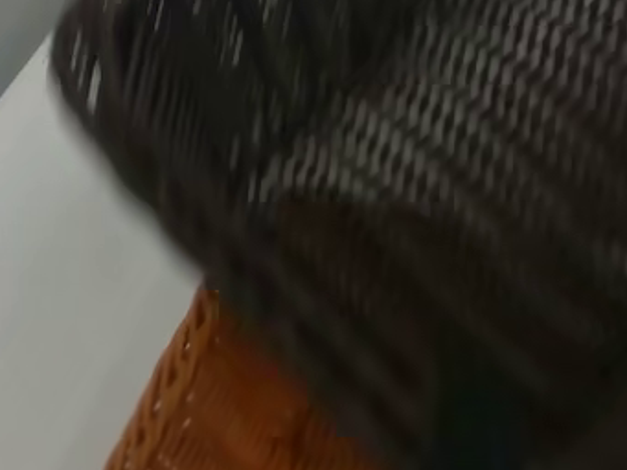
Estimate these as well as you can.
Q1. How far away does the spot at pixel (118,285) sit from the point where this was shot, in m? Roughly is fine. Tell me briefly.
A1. The spot at pixel (118,285) has a depth from the camera of 0.60 metres.

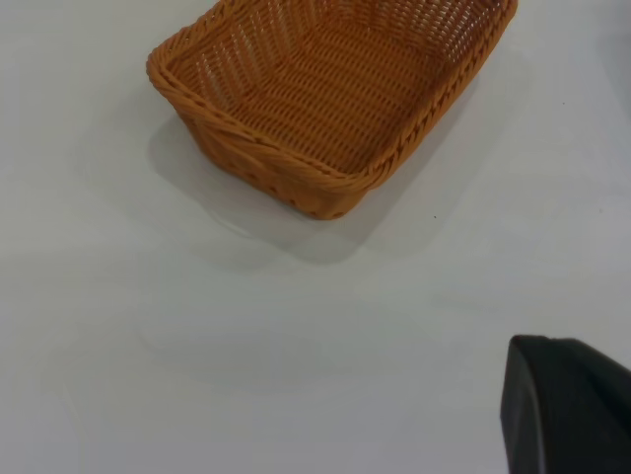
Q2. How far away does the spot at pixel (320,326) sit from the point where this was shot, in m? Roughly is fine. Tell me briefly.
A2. The spot at pixel (320,326) has a depth from the camera of 0.43 metres.

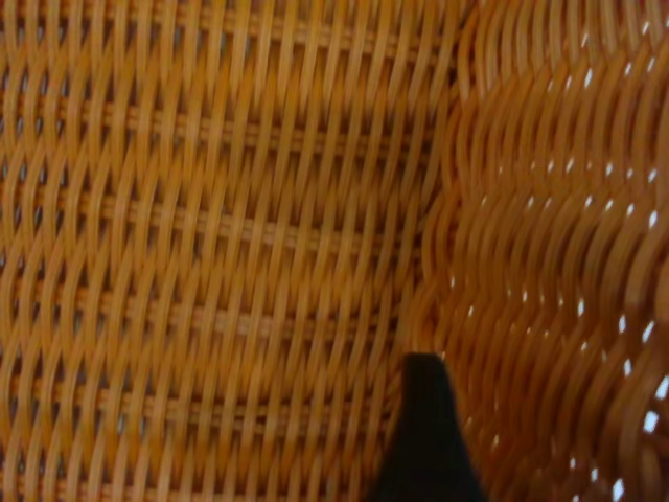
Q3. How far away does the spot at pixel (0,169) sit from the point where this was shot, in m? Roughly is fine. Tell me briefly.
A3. The spot at pixel (0,169) has a depth from the camera of 0.20 metres.

